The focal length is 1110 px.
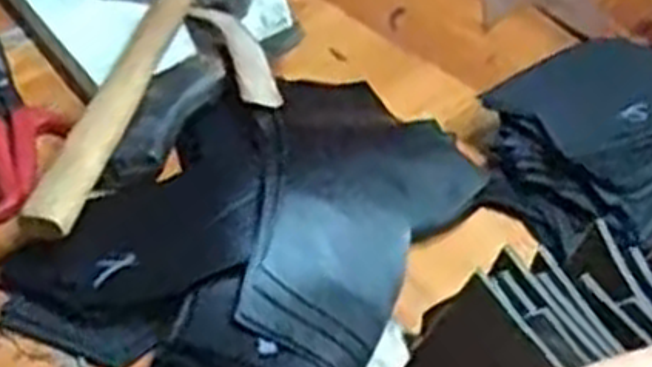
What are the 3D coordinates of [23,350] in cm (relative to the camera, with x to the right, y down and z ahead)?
(-14.3, 7.9, 52.7)

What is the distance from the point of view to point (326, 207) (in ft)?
1.844

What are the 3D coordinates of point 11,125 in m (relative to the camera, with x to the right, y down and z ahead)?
(-0.180, -0.033, 0.640)

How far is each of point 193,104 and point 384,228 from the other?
5.71 inches

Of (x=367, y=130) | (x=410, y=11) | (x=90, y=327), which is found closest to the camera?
(x=90, y=327)

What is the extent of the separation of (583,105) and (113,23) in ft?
0.973

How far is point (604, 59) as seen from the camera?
2.211 feet

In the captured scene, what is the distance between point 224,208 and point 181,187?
42 mm

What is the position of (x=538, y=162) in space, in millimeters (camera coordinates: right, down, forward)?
(119, -12, 620)

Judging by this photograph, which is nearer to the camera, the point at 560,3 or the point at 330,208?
the point at 330,208

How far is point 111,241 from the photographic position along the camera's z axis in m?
0.556

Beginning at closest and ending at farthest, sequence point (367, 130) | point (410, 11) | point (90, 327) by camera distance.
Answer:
1. point (90, 327)
2. point (367, 130)
3. point (410, 11)

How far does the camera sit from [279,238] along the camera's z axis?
53.8 centimetres

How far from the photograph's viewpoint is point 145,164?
605 millimetres

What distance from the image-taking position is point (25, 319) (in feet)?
1.758

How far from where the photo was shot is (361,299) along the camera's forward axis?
1.776ft

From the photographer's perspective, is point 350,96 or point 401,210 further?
point 350,96

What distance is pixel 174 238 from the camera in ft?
1.798

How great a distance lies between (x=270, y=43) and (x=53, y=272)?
22.7cm

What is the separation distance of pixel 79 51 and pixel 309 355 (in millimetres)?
293

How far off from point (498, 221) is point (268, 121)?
13.9 centimetres

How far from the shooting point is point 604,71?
663 millimetres

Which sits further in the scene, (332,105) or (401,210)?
(332,105)
